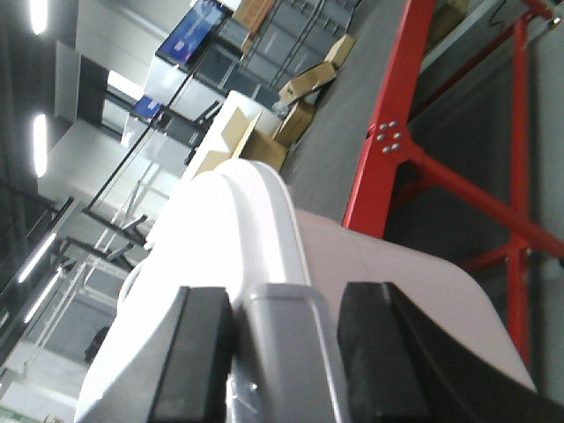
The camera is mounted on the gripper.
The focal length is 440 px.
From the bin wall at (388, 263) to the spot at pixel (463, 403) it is 10 in.
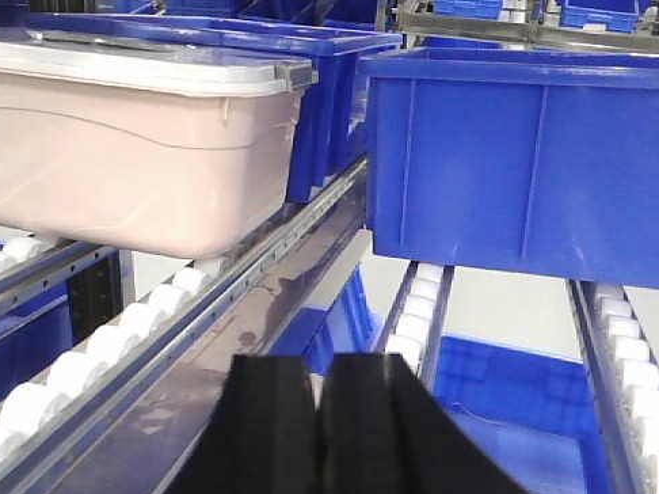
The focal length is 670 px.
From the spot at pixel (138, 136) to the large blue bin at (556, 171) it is 13 in.
